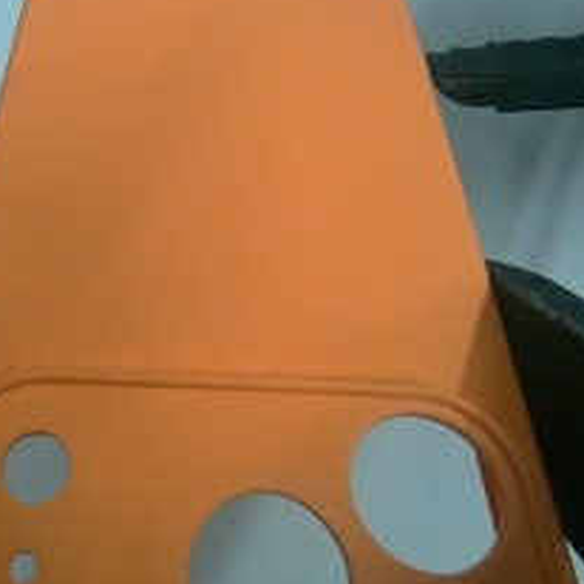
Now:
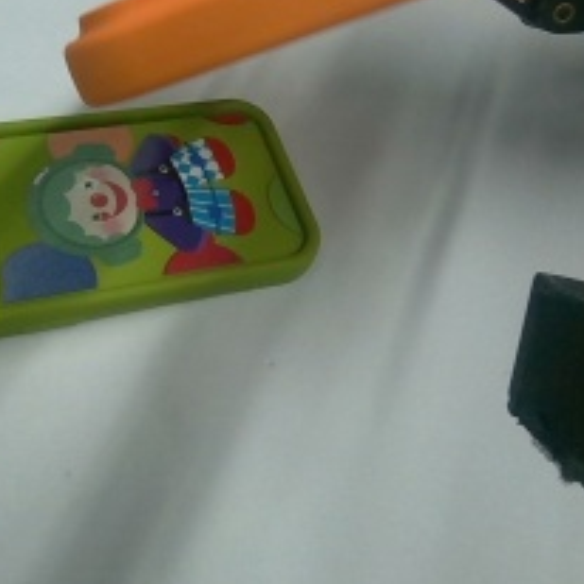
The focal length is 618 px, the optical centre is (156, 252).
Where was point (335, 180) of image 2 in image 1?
hidden
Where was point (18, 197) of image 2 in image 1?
hidden
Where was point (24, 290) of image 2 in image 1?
hidden
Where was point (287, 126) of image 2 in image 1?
hidden
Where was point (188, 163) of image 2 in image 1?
hidden
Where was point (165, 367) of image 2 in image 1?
hidden
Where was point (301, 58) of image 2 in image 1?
hidden
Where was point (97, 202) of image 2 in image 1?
hidden
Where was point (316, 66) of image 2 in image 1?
hidden
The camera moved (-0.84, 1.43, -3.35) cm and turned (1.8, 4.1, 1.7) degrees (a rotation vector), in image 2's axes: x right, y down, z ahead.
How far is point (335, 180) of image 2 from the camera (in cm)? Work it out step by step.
In image 1: hidden, so can't triangulate
Estimated depth ≈ 24.4 cm
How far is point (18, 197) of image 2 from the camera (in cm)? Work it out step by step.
In image 1: hidden, so can't triangulate
Estimated depth ≈ 20.5 cm
